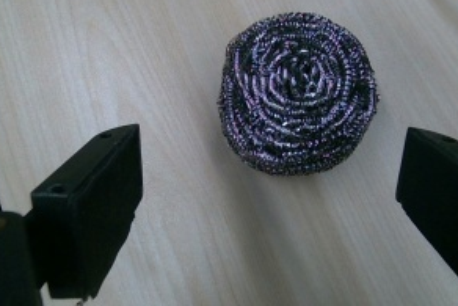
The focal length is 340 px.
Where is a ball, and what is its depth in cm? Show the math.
Pixel: (298, 102)
Edge pixels: (298, 13), (298, 173)
Apparent size = 173 − 13 = 160 px
Actual size ≈ 5.8 cm
Distance = focal length × actual size ÷ apparent size = 340 × 5.8 ÷ 160 = 12.3 cm
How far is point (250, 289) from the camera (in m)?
0.14
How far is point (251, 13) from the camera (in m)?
0.16
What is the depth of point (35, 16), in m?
0.17
